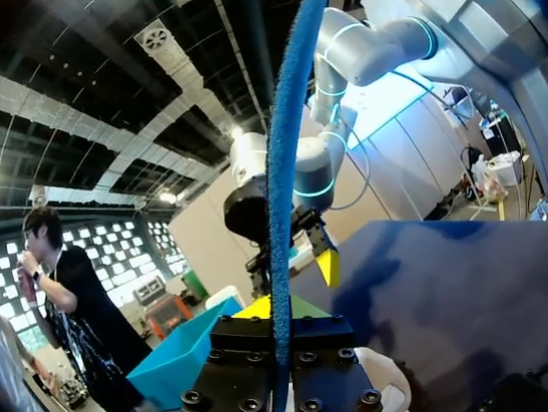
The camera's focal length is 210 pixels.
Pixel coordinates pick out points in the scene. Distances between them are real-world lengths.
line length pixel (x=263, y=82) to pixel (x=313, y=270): 6302 millimetres
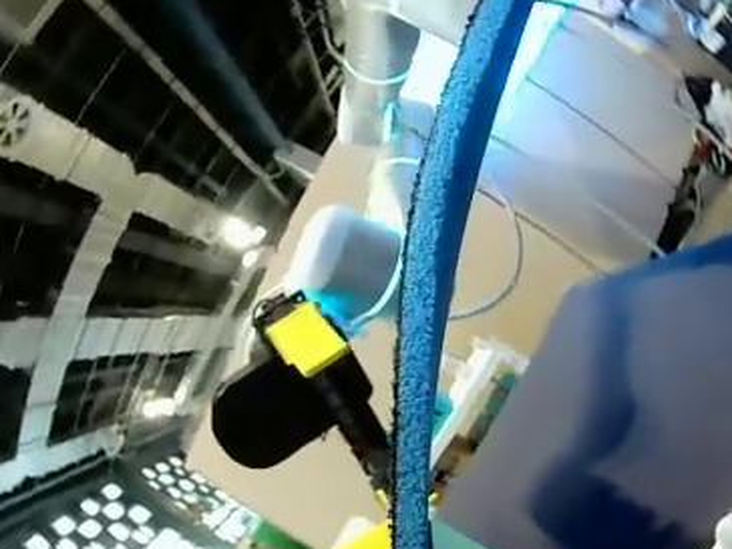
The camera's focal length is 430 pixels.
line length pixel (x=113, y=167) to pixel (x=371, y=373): 4579 millimetres
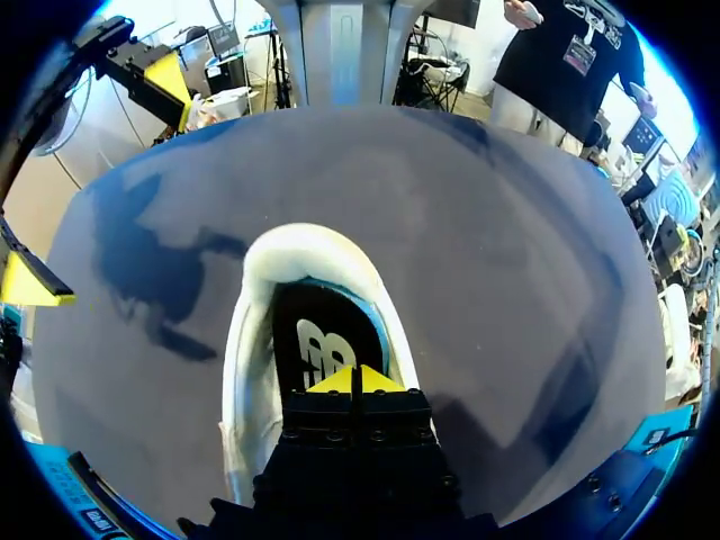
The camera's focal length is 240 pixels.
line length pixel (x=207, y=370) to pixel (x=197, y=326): 41 millimetres
